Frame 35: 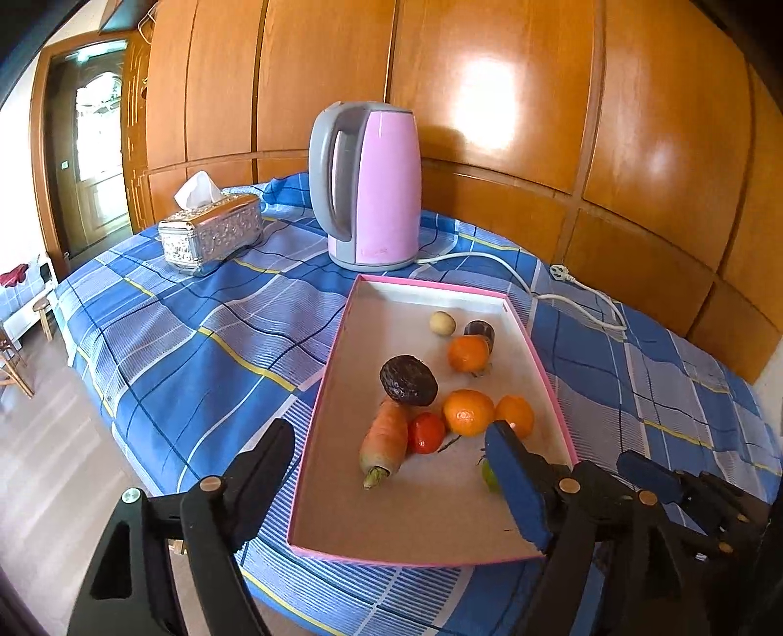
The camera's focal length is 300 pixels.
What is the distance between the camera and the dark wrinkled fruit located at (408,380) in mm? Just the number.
207
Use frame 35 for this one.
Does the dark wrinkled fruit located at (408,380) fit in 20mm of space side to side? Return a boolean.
false
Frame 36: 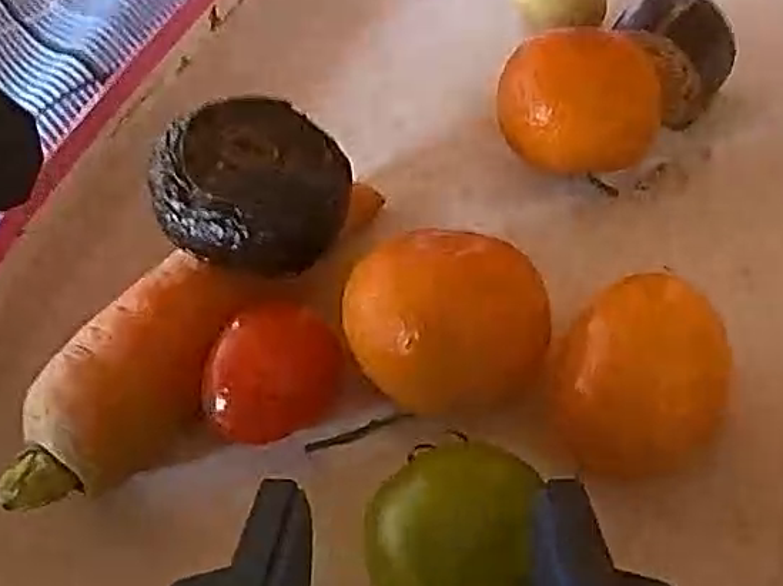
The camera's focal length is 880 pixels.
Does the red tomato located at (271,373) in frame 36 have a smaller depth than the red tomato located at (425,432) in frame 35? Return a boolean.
true
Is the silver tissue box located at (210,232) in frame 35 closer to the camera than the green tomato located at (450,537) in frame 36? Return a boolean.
false
